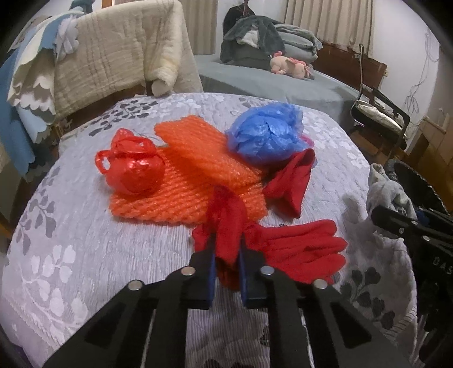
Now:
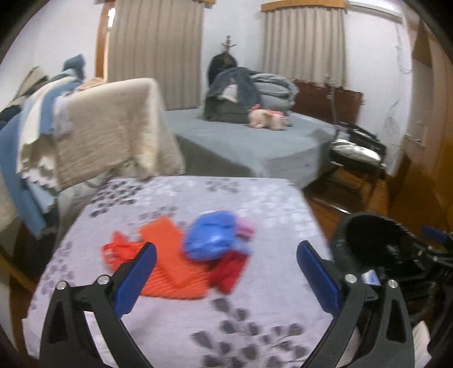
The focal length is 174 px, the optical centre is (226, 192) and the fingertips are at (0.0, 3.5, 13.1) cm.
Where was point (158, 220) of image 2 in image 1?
[183, 118]
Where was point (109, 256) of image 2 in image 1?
[109, 160]
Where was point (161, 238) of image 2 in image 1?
[192, 133]
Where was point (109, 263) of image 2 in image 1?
[107, 177]
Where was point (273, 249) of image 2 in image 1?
[331, 172]
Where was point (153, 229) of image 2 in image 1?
[178, 125]
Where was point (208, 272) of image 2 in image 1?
[264, 183]
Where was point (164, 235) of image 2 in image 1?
[196, 130]
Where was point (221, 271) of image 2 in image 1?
[289, 178]
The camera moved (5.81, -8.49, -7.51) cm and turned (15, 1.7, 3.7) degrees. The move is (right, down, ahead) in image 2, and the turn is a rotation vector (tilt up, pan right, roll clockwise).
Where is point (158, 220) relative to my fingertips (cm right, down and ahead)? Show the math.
Same point in image 1: (183, 118)
Lens distortion: too large to triangulate
Depth by eye ≈ 29.2 cm
Right of the camera ≈ -12.2 cm
Down from the camera ≈ 4.9 cm
From the fingertips = (right, down, depth) − fingertips = (-12.2, 4.9, 29.2) − (0.0, 3.5, 13.1) = (-12.2, 1.4, 16.1) cm
Between the fingers? no
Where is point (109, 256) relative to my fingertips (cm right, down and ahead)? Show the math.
Same point in image 1: (109, 160)
Lens distortion: too large to triangulate
Depth by eye ≈ 20.8 cm
Right of the camera ≈ -18.0 cm
Down from the camera ≈ 9.8 cm
From the fingertips = (right, down, depth) − fingertips = (-18.0, 9.8, 20.8) − (0.0, 3.5, 13.1) = (-18.0, 6.3, 7.7) cm
Between the fingers? no
